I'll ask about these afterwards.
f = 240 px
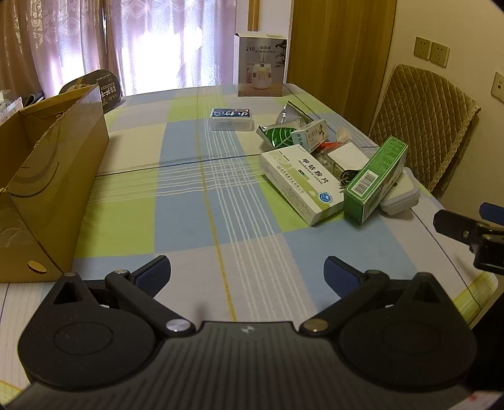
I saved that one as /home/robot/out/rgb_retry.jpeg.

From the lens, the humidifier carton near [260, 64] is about 57.1 cm away.
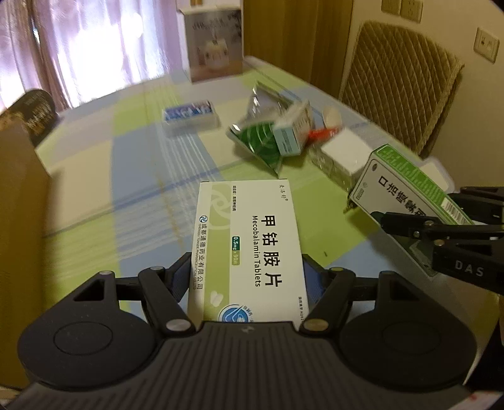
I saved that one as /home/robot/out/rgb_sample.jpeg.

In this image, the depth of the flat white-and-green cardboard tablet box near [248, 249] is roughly 14.2 cm.
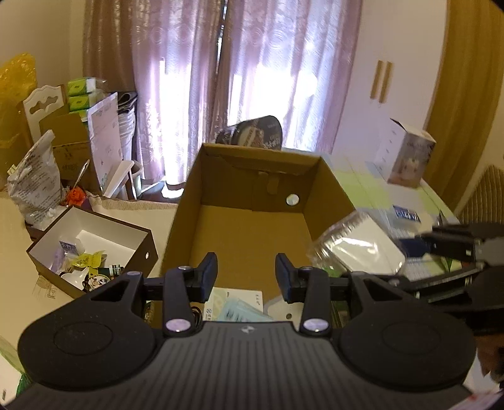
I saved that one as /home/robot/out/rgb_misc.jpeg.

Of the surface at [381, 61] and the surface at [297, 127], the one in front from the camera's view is the surface at [381, 61].
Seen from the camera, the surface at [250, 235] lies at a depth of 39.9 cm.
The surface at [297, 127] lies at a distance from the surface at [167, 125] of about 88.4 cm.
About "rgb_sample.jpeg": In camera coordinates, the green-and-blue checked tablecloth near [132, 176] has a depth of 29.0 cm.
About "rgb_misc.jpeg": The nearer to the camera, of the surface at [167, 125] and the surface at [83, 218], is the surface at [83, 218].
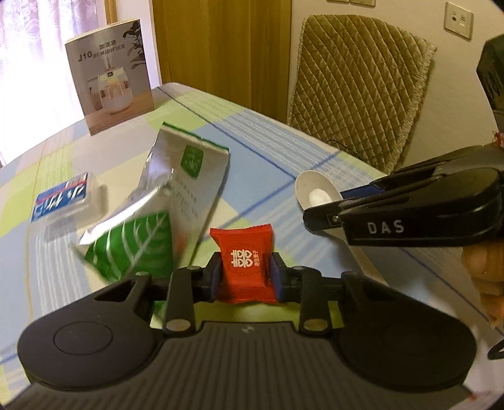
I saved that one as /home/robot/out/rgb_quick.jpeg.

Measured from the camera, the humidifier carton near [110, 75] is 30.1 cm away.
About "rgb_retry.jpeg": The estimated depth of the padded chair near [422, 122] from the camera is 65.1 cm.
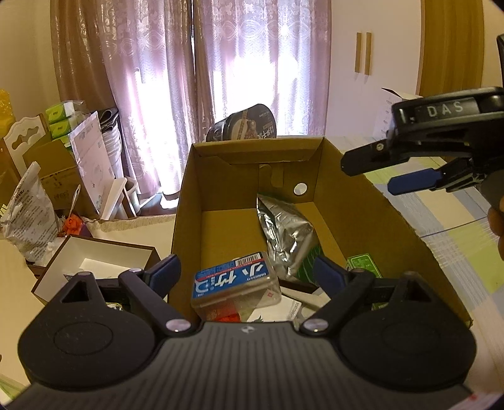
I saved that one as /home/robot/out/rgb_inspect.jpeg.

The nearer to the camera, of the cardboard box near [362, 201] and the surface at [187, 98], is the cardboard box near [362, 201].
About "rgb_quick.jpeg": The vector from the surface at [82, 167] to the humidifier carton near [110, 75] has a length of 16.3 cm.
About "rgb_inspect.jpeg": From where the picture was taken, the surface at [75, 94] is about 117.9 cm away.
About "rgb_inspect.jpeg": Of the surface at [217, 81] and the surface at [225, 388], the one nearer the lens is the surface at [225, 388].
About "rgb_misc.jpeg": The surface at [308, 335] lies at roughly 5.6 cm from the camera.
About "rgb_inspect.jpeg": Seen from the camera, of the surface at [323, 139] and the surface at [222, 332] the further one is the surface at [323, 139].
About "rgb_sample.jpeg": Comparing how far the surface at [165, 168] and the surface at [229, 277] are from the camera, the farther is the surface at [165, 168].
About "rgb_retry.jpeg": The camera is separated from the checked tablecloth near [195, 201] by 30.1 cm.
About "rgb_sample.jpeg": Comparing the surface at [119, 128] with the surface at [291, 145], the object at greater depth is the surface at [119, 128].
